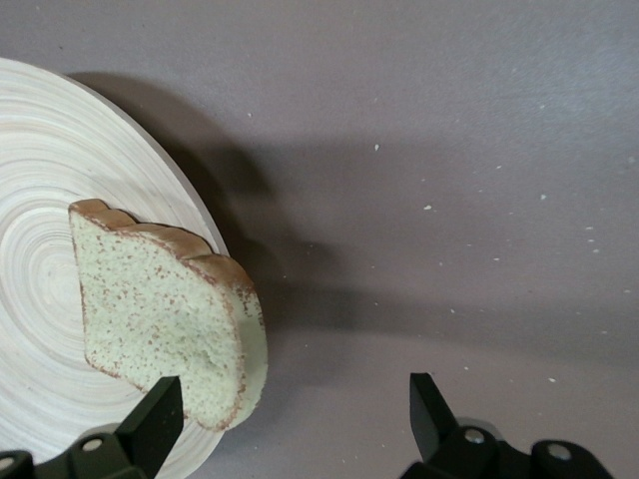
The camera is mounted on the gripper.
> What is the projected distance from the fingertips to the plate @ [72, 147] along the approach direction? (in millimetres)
79 millimetres
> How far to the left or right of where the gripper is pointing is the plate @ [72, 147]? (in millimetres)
Left 137 millimetres
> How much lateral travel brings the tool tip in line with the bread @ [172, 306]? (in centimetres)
Left 7 centimetres
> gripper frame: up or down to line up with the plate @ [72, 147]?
Up
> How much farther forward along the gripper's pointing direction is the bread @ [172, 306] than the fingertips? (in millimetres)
40 millimetres
